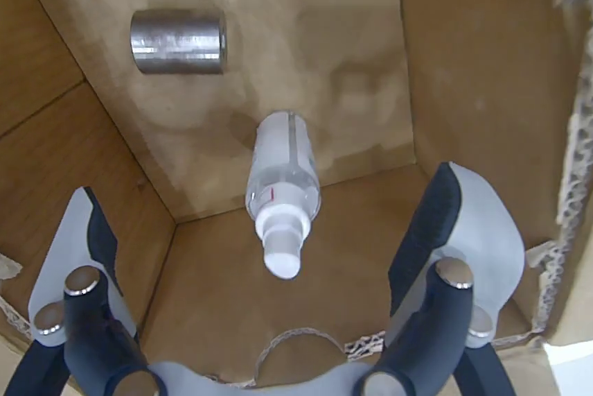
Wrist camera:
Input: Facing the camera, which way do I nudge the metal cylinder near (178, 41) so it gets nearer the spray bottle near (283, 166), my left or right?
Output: left
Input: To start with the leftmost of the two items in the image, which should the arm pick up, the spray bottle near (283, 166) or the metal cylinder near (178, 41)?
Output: the metal cylinder
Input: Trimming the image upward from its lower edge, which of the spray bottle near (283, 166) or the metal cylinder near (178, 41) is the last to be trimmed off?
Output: the metal cylinder
